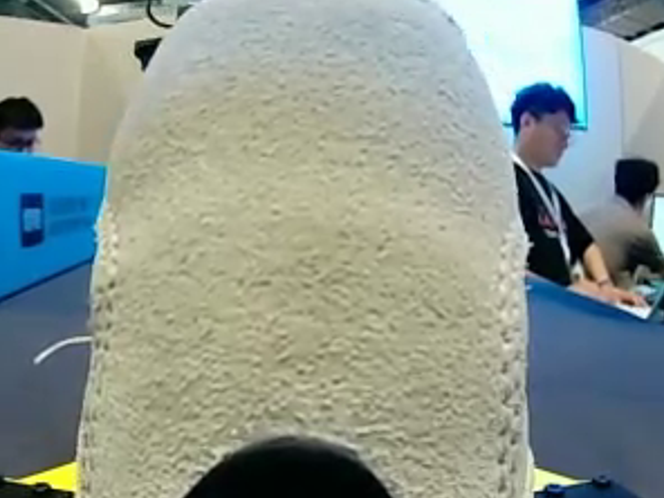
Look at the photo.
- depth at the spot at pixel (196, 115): 6.6 cm.
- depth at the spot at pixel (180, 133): 6.5 cm.
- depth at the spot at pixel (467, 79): 7.2 cm.
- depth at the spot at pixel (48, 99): 224.9 cm.
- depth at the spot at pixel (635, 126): 224.0 cm.
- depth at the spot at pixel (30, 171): 41.6 cm.
